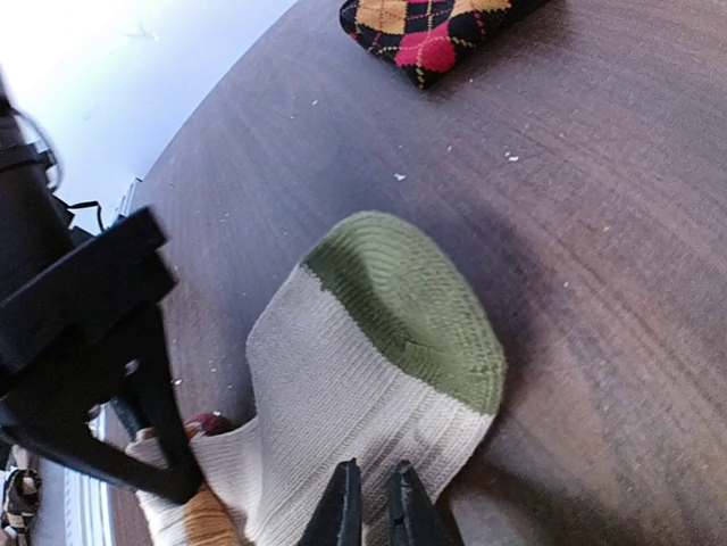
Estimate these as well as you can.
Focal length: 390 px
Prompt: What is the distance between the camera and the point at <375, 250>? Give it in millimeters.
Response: The depth is 125 mm.

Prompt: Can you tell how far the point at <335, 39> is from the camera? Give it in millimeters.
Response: Estimated at 288 mm.

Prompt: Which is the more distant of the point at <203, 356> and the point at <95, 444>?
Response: The point at <203, 356> sits farther back.

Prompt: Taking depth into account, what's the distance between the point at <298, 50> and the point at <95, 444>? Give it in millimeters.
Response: Just about 372 mm.

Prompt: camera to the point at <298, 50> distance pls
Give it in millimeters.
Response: Maybe 340 mm.

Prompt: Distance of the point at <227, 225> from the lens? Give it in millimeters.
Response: That's 239 mm.

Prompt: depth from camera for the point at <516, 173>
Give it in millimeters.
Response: The point at <516, 173> sits about 119 mm away.

